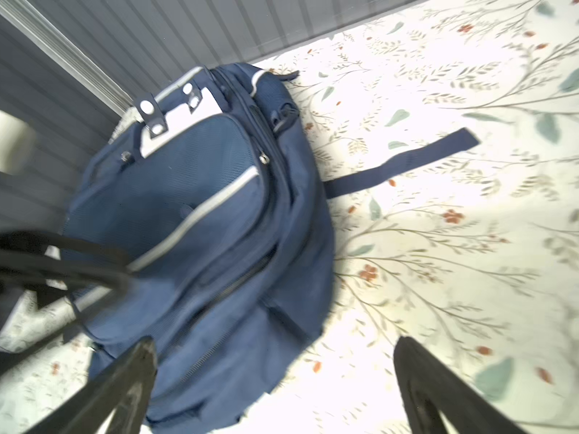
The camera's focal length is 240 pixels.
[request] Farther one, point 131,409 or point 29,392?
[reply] point 29,392
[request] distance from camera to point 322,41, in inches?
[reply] approximately 16.9 inches
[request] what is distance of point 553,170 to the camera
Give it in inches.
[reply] approximately 8.5 inches
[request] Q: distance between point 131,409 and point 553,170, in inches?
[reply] approximately 12.6 inches
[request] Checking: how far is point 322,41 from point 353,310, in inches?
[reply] approximately 16.6 inches
